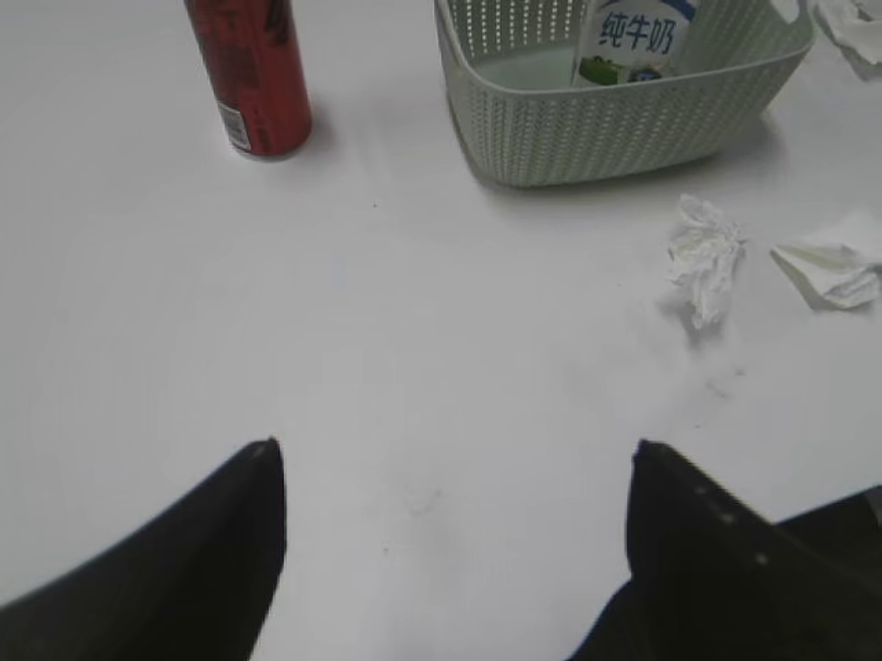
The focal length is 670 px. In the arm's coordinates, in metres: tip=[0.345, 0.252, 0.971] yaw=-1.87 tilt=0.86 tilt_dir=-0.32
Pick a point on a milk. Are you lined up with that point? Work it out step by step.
Milk: pixel (634, 35)
Where the gripper would land if lowered vertically: (433, 612)
Offset right in the picture ~ 0.122 m
Offset up in the picture ~ 0.338 m
Picture right, in the arm's axes = (cos(yaw), sin(yaw)) = (cos(-1.87), sin(-1.87)) = (-0.295, -0.956)
Picture up, in the arm's axes = (-sin(yaw), cos(yaw)) = (0.956, -0.295)
Move = offset right * picture right + offset up * picture up = 0.122 * (-0.295, -0.956) + 0.338 * (0.956, -0.295) = (0.287, -0.216) m
New position = tip + move = (0.345, 0.252) + (0.287, -0.216) = (0.632, 0.036) m
Length of the move = sqrt(0.287**2 + (-0.216)**2) = 0.359 m
Lined up (within 0.02 m)? 0.359 >= 0.02, so no
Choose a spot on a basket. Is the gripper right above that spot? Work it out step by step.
Basket: pixel (620, 117)
Where the gripper would land if lowered vertically: (433, 612)
Offset right in the picture ~ 0.099 m
Offset up in the picture ~ 0.250 m
Picture right, in the arm's axes = (cos(yaw), sin(yaw)) = (cos(-1.87), sin(-1.87)) = (-0.295, -0.956)
Picture up, in the arm's axes = (-sin(yaw), cos(yaw)) = (0.956, -0.295)
Move = offset right * picture right + offset up * picture up = 0.099 * (-0.295, -0.956) + 0.250 * (0.956, -0.295) = (0.210, -0.168) m
New position = tip + move = (0.345, 0.252) + (0.210, -0.168) = (0.555, 0.084) m
Length of the move = sqrt(0.210**2 + (-0.168)**2) = 0.269 m
Lined up (within 0.02 m)? 0.269 >= 0.02, so no
